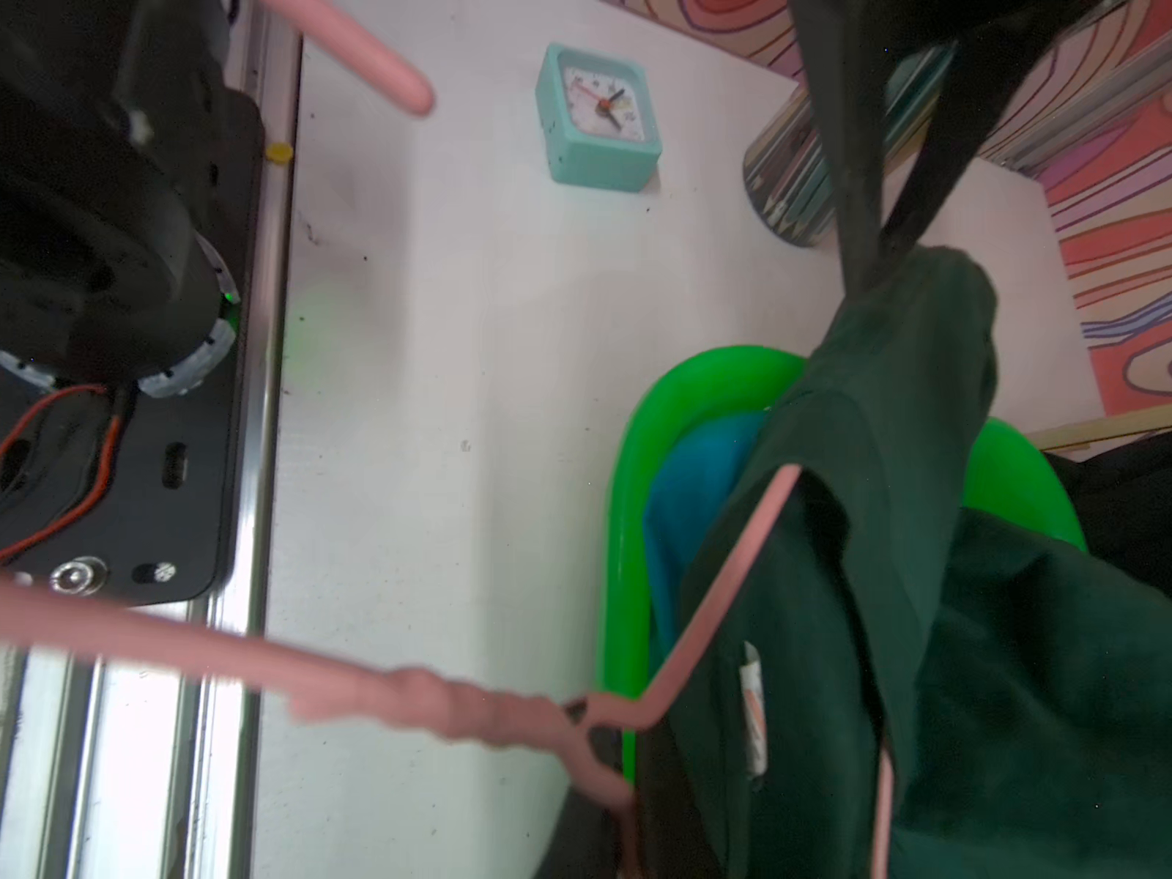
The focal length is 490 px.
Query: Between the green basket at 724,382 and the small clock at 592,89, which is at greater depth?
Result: The small clock is more distant.
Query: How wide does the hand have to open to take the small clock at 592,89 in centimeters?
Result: roughly 6.7 cm
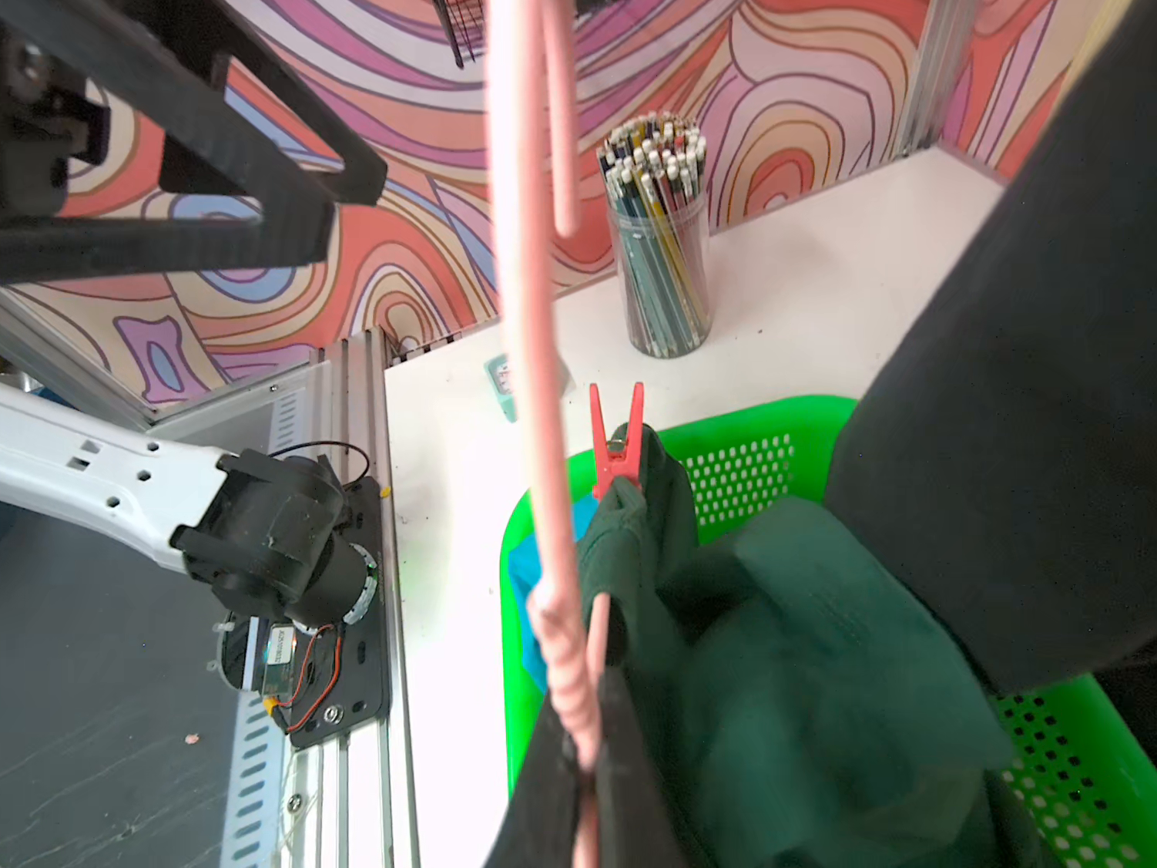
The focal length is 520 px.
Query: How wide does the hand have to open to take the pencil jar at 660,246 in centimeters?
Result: roughly 7.3 cm
